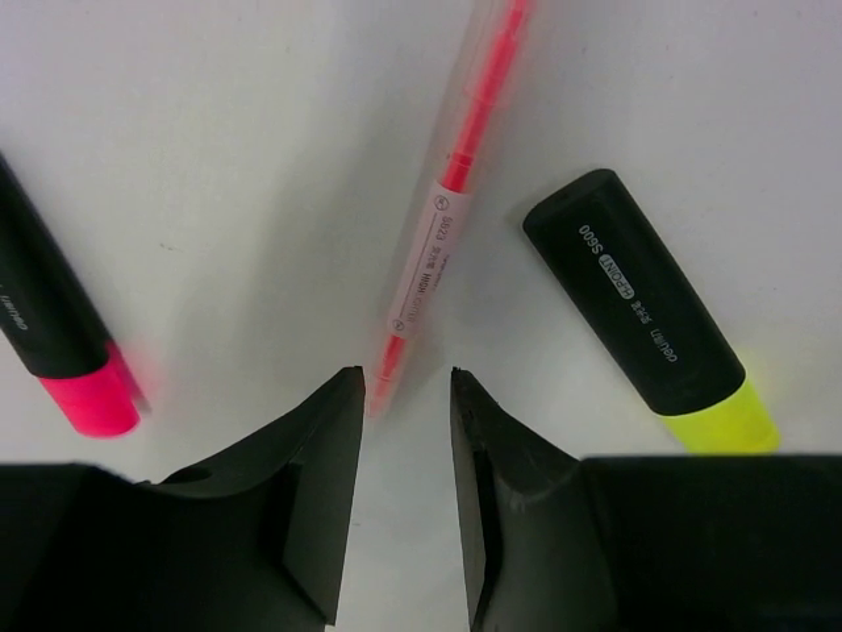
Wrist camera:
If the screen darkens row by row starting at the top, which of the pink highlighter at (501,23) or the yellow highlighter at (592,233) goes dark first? The pink highlighter
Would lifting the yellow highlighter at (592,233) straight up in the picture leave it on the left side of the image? No
